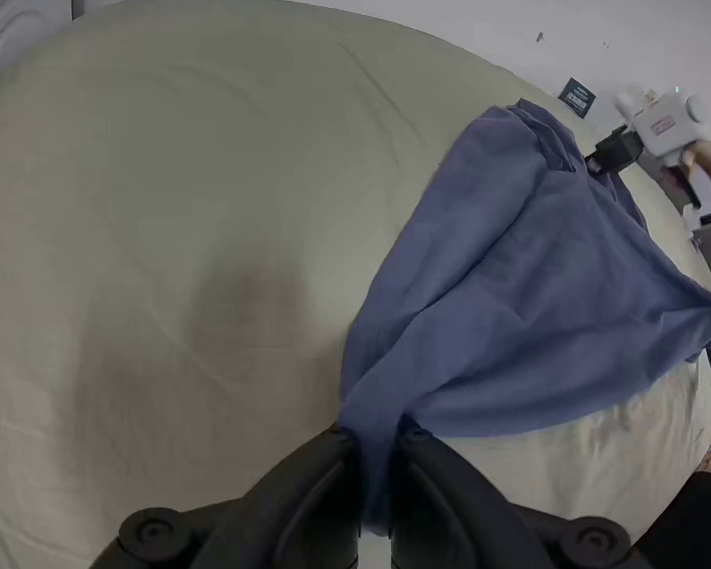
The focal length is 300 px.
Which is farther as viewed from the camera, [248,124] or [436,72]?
[436,72]

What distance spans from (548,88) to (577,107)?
7.18 inches

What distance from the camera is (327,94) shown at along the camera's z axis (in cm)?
24.0

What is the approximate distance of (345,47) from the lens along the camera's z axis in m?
0.34

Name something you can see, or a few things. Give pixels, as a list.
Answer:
- white washing machine (8, 46)
- shirt (527, 268)

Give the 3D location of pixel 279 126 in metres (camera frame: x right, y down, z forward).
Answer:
(-0.058, -0.117, 0.199)

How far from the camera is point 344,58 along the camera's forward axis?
1.025ft

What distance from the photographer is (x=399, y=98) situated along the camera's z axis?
27.7cm

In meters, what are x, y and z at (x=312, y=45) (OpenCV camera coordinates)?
(-0.065, -0.322, 0.319)

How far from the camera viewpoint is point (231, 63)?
23.9cm

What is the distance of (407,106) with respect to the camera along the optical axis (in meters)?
0.27

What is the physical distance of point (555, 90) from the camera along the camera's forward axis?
83.4 centimetres

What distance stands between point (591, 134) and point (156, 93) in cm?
113.8

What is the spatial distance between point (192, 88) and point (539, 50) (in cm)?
115.3

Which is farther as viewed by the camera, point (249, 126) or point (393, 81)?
point (393, 81)

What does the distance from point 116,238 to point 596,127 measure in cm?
160.5

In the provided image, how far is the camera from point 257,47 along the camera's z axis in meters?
0.28

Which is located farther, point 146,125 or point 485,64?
point 485,64
